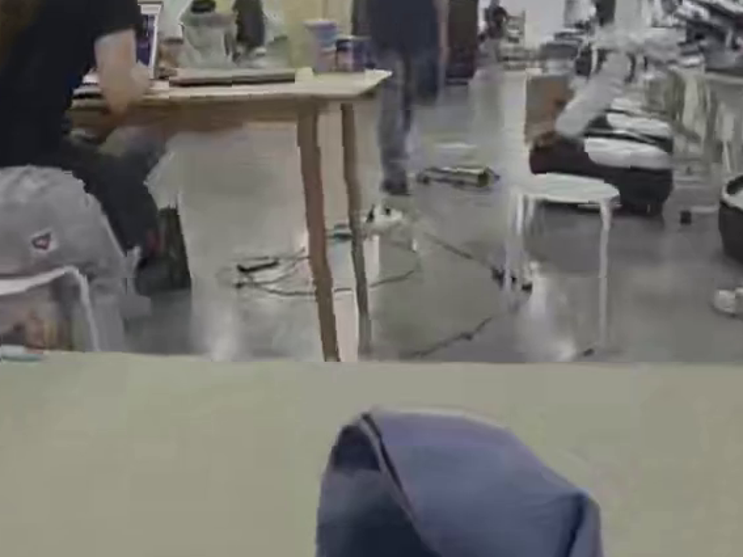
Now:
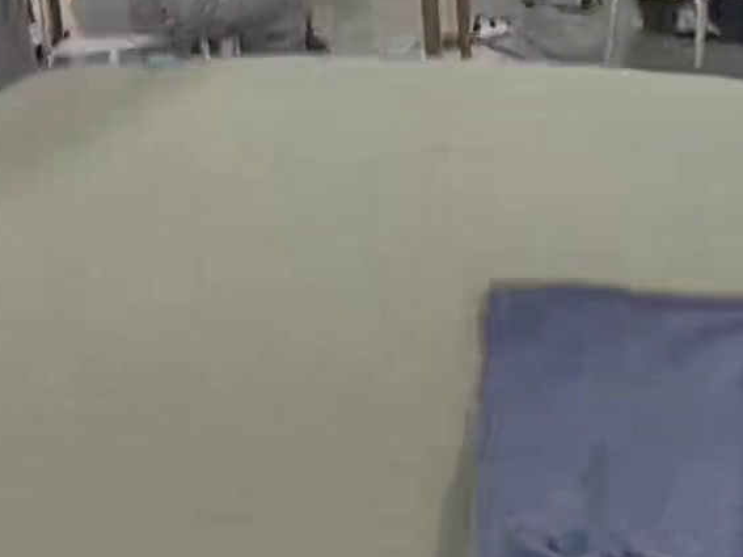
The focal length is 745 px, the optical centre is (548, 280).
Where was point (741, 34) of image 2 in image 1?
[639, 208]
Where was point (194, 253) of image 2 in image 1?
out of view
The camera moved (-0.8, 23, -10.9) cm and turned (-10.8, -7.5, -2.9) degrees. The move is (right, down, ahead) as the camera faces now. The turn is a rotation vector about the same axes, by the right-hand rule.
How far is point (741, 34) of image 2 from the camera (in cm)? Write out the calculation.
Same point in image 1: (639, 208)
Lens distortion: too large to triangulate
Depth: about 345.9 cm
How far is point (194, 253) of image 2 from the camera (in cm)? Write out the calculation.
Same point in image 1: out of view, so can't triangulate
Depth: about 49.4 cm
